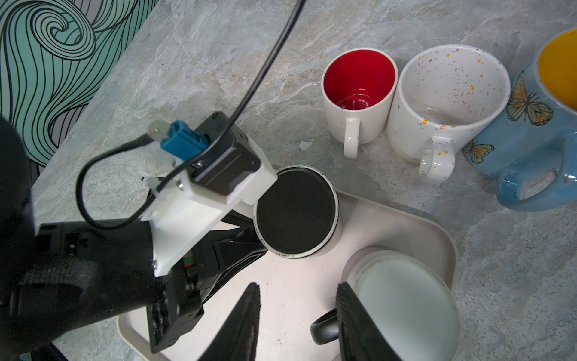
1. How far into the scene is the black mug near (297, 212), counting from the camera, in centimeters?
18.1 centimeters.
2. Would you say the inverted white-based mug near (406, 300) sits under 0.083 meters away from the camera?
No.
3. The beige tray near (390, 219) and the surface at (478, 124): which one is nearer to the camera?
The surface at (478, 124).
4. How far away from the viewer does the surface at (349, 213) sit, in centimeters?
26.2 centimeters.
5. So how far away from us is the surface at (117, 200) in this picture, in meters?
0.367 meters.
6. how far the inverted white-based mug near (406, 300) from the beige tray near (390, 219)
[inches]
4.8 inches.
